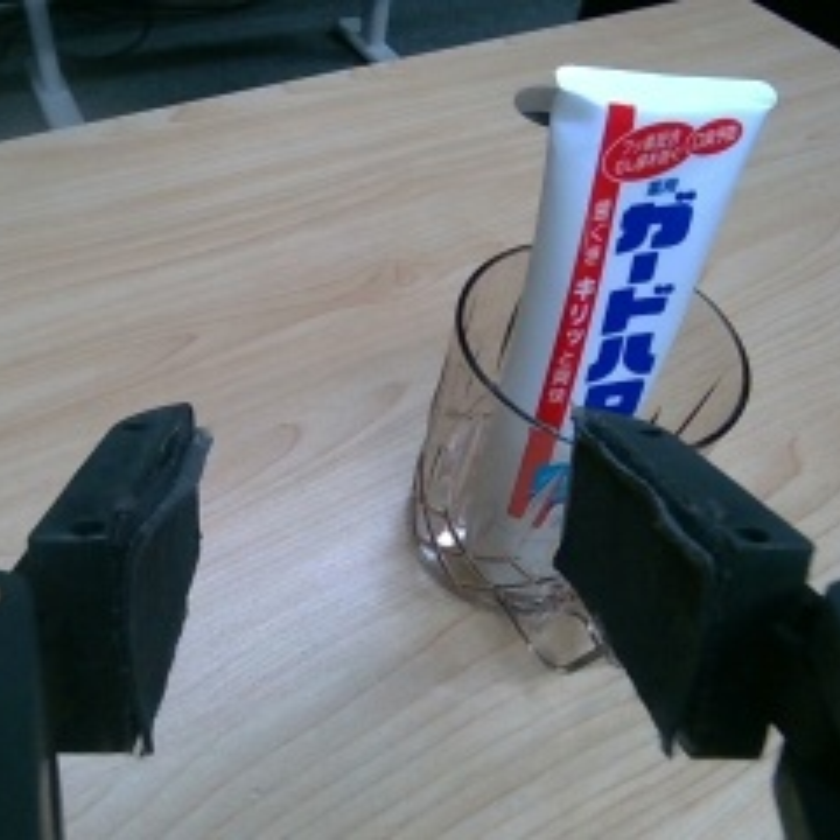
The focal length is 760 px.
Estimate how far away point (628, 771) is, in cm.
23.0
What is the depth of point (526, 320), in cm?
20.4
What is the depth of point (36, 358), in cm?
31.3
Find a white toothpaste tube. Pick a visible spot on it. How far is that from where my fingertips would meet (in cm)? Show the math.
Where the fingertips would meet: pixel (376, 471), depth ≈ 11.4 cm
White toothpaste tube: pixel (652, 134), depth ≈ 17.8 cm
Ahead = object depth − fingertip depth = 17.8 − 11.4 = 6.4 cm
Right of the fingertips ≈ 7.1 cm
Down from the fingertips ≈ -7.5 cm
Total distance = √(ahead² + right² + down²) = √(6.4² + 7.1² + (-7.5)²) = 12.1 cm
